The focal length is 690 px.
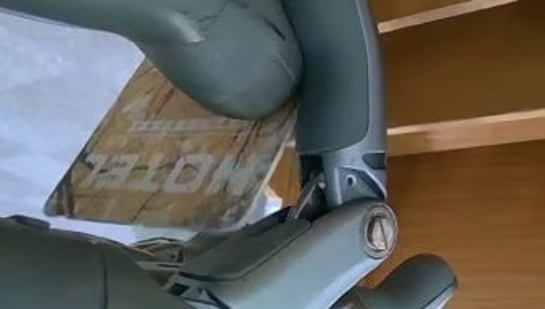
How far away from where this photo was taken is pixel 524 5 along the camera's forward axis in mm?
147

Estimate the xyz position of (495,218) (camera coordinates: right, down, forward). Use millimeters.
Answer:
(70, 20, 213)

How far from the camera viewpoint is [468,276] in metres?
0.213

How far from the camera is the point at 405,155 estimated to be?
0.793ft

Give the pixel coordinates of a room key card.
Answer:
(177,160)

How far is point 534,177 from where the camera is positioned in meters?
0.210

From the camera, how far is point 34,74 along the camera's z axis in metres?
2.584

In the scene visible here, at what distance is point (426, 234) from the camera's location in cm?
22.7

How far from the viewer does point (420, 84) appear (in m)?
0.158

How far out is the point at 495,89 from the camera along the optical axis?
145mm
